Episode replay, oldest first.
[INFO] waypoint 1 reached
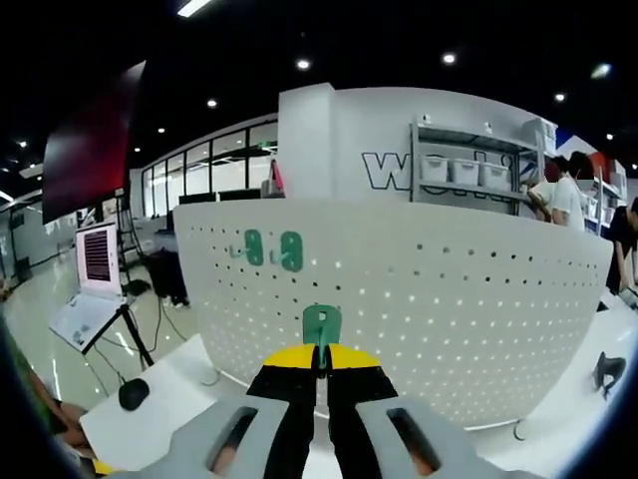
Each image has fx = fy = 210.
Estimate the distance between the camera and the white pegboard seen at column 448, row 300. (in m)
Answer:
about 0.18 m
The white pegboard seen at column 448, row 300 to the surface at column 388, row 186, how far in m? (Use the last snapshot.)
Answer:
about 2.43 m
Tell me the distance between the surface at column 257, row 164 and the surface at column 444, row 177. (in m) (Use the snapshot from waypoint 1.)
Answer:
about 2.97 m
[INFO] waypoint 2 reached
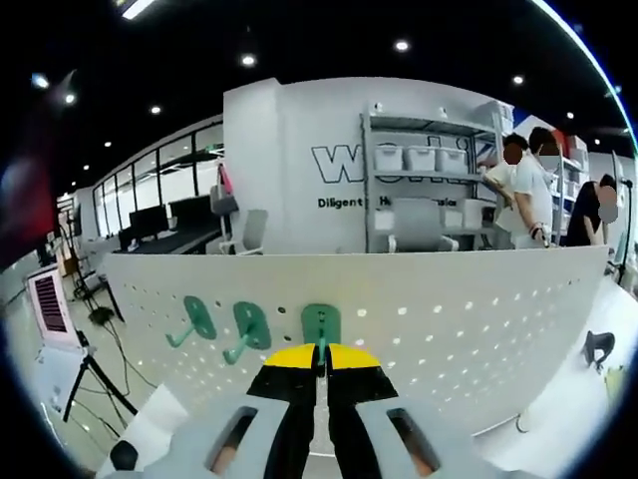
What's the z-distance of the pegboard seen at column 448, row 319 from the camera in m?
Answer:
about 0.12 m
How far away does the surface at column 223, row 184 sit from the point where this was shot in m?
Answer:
about 2.18 m
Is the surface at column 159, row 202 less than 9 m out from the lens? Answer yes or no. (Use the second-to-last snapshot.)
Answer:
yes
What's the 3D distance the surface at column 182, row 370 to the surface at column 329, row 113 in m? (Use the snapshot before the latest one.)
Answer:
about 2.64 m
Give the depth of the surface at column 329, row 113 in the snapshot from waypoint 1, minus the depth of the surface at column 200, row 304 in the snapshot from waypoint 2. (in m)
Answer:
2.02 m
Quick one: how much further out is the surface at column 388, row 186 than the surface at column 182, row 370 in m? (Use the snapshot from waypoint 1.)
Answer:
about 2.02 m
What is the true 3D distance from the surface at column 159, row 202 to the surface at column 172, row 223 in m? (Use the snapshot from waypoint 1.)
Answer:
about 3.62 m
